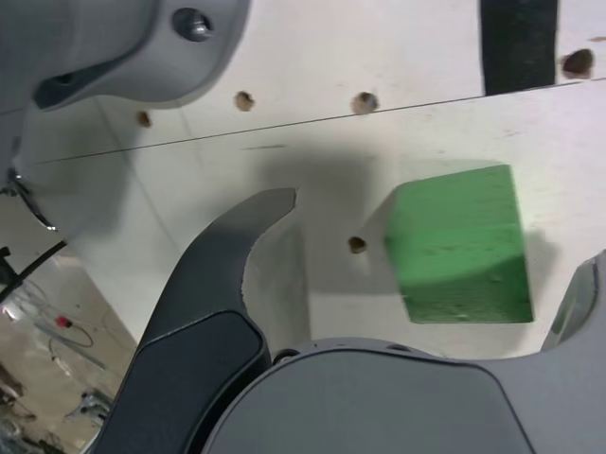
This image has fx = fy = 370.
Input: I'd like the distance from the camera to point (x=40, y=180). (Unit: millimetres) Number only.
Output: 240
Input: Depth reading at point (x=127, y=57) (millimetres)? Number only.
Output: 128
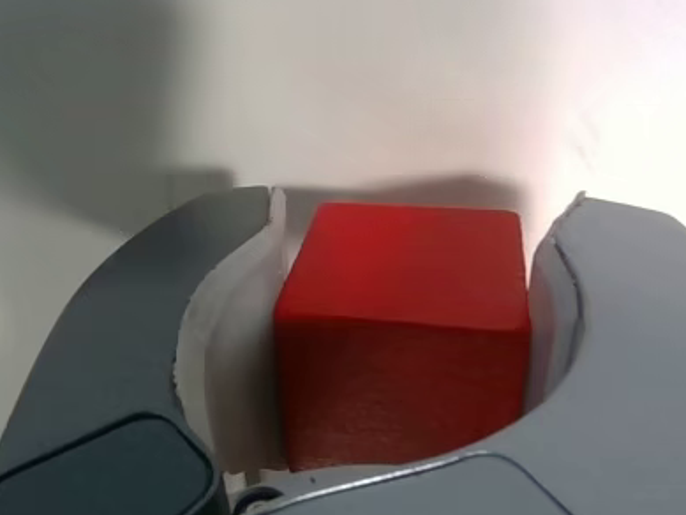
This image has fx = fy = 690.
Input: I'd like the distance from the camera to point (x=494, y=223). (Unit: millimetres) Number only.
Output: 133
Input: Depth reading at point (x=438, y=304) (millimetres)? Number only.
Output: 110
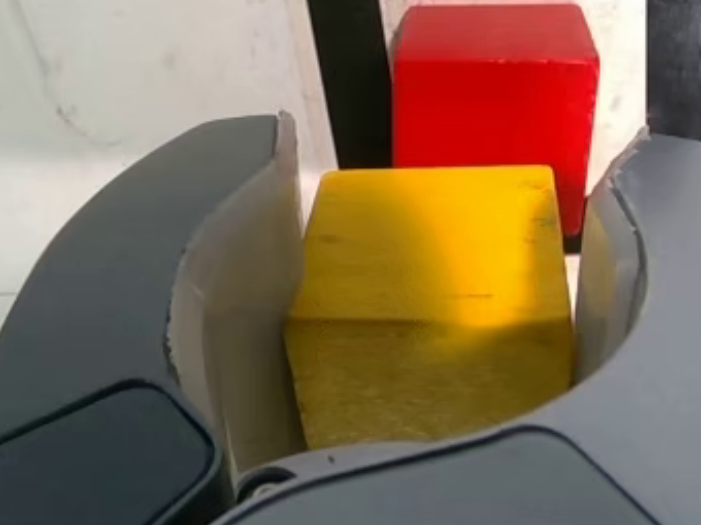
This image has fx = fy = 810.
Input: I'd like the distance from the camera to point (x=184, y=410). (Unit: millimetres) Number only.
Output: 73
Input: Depth reading at point (x=343, y=367) (millimetres)? Number only.
Output: 115
